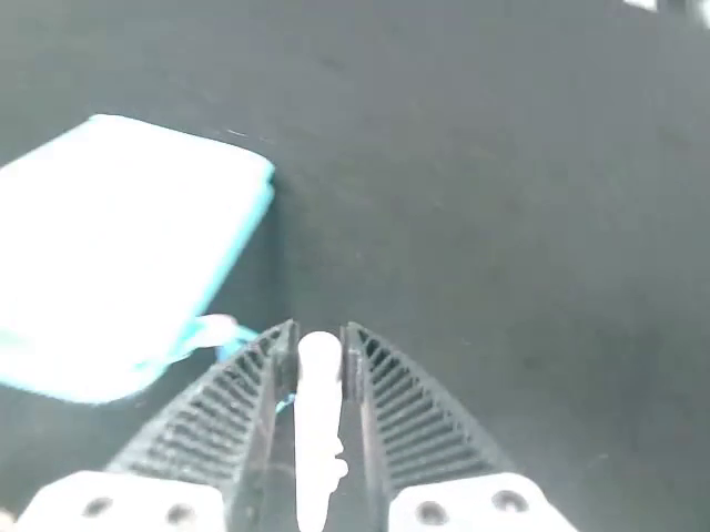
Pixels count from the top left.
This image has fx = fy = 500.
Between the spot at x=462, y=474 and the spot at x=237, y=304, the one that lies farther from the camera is the spot at x=237, y=304.
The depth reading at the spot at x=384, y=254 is 34.6 centimeters.
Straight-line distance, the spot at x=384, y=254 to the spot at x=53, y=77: 27.9 centimeters.
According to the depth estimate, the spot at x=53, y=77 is 37.5 centimeters from the camera.
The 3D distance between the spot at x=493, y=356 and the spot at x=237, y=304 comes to 17.2 centimeters.
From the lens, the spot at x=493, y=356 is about 32.9 centimeters away.
